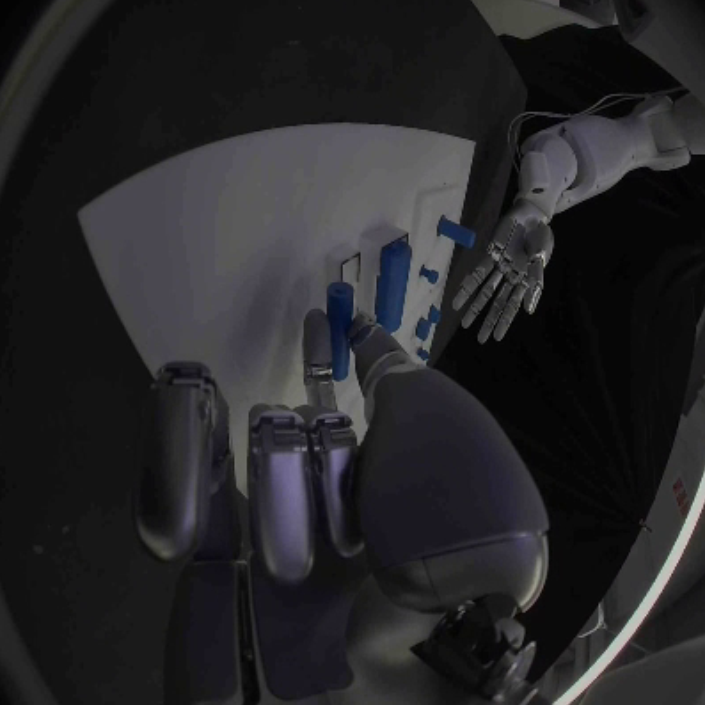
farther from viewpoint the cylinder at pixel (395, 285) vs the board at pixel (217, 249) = the cylinder
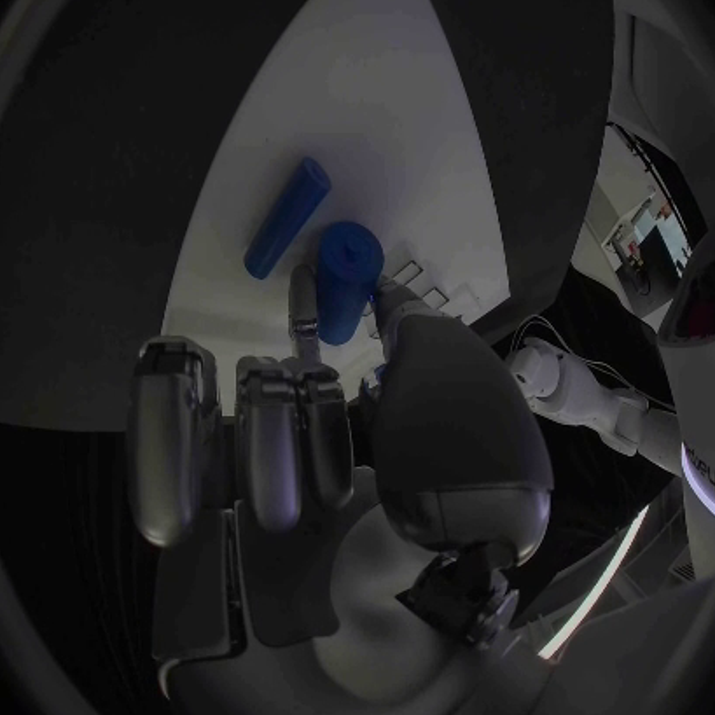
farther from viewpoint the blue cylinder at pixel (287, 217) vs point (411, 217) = point (411, 217)
